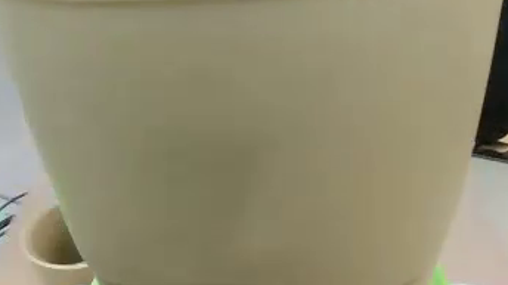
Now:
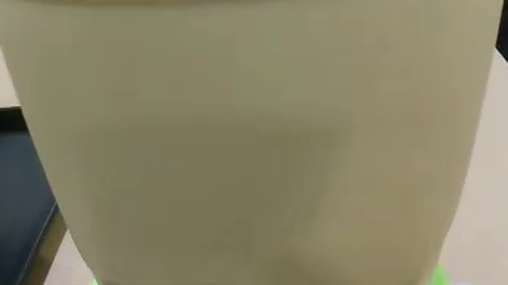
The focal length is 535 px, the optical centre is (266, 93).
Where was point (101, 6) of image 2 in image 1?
on the gripper
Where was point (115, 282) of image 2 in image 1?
on the gripper
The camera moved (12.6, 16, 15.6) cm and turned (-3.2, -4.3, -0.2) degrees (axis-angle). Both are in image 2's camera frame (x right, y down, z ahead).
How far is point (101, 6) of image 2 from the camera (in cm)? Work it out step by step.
Match in image 1: it moves with the camera, so can't triangulate
Depth ≈ 5.2 cm
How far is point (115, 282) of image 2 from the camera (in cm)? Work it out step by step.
Match in image 1: it moves with the camera, so can't triangulate
Depth ≈ 7.9 cm
